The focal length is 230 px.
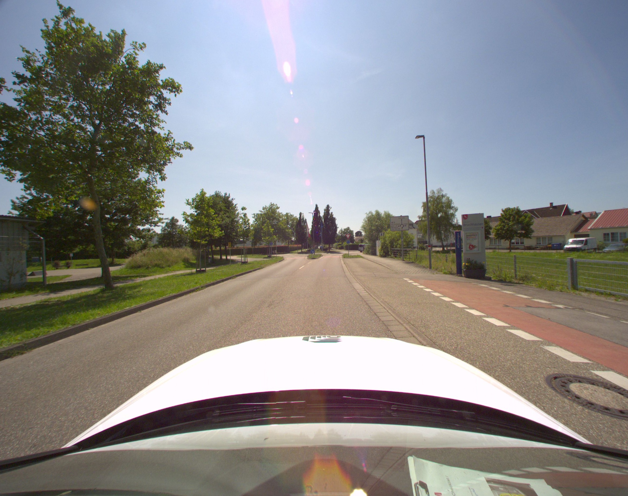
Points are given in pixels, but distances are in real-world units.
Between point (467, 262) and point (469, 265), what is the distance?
16 cm

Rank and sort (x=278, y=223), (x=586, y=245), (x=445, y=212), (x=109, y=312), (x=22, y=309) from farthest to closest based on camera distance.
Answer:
(x=278, y=223)
(x=445, y=212)
(x=586, y=245)
(x=22, y=309)
(x=109, y=312)

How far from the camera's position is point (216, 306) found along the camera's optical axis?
21.6ft

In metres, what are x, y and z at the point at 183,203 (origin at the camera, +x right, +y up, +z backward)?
(-11.35, 3.57, -19.75)

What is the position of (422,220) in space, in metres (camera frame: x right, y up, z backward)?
(23.84, 5.77, -53.80)

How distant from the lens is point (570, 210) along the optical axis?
2500 inches

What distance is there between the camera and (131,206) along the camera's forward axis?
19214 millimetres

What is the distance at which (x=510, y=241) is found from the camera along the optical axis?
53066 millimetres

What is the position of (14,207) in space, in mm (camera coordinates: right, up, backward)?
(-22031, 2827, -17040)

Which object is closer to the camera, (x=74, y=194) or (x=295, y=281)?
(x=295, y=281)

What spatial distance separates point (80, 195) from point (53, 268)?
5793cm

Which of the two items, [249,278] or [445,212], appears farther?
[445,212]

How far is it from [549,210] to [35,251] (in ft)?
325

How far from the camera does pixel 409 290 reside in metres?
8.17

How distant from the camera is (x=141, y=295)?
856cm

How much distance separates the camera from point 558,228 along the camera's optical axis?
4616 cm

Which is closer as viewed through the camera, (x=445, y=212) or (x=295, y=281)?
(x=295, y=281)

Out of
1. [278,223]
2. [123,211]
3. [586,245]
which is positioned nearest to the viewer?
[123,211]

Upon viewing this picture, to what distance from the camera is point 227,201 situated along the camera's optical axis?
4141 centimetres

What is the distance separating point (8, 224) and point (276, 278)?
16462 mm

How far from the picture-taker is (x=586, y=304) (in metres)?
6.26

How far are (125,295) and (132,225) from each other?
18.0 meters

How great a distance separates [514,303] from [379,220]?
29.2 m
